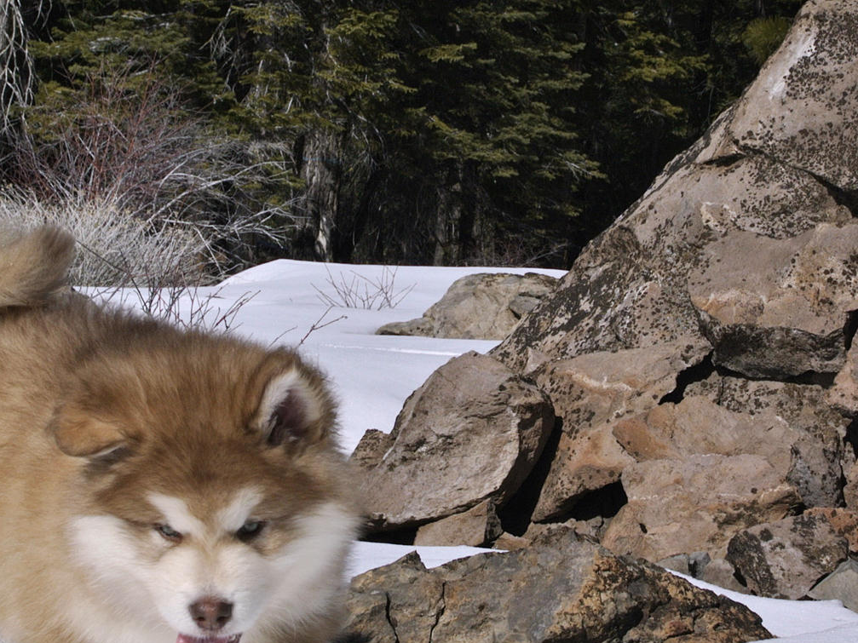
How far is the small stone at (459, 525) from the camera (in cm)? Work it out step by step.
Edge pixels: (413, 543), (495, 509)
True size ≈ 38.0 cm
Apparent size = √((495 − 413)² + (543 − 509)²) = 89 px
Focal length ≈ 1390 px
Depth = focal length × true size / apparent size = 1390 × 38.0 / 89 = 593.5 cm
